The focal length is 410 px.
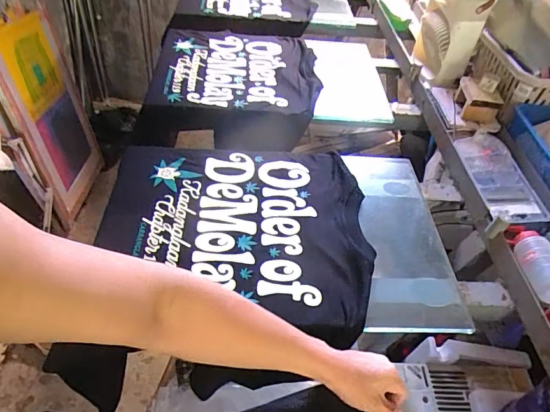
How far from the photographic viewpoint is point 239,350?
0.460 m

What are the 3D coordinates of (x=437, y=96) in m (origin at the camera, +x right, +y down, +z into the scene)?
(0.447, -0.302, 1.123)

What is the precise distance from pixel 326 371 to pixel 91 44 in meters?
2.434

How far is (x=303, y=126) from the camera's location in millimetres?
1029

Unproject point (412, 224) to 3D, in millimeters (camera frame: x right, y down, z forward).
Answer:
(265, 35, 784)

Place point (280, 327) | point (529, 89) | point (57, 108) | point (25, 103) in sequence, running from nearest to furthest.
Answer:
point (280, 327) → point (529, 89) → point (25, 103) → point (57, 108)

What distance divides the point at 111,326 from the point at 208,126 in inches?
30.38

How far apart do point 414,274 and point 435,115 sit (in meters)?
0.525

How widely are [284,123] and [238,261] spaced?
47.0cm

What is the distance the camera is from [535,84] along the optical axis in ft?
3.075

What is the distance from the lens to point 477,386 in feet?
3.319

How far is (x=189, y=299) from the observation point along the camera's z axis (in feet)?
1.356

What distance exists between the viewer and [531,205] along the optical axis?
80.2 centimetres

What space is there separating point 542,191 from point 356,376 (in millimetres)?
601

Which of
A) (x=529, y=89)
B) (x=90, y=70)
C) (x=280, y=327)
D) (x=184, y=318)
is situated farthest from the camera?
(x=90, y=70)

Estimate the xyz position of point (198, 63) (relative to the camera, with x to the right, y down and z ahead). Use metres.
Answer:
(-0.210, -0.393, 1.129)

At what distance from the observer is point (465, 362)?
3.441 ft

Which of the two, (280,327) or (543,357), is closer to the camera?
(280,327)

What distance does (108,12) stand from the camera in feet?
7.249

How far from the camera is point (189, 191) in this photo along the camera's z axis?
79.1 cm

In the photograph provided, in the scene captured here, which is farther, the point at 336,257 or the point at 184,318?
the point at 336,257

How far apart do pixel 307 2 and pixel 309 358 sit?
1.526 metres

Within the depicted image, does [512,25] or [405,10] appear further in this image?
[405,10]
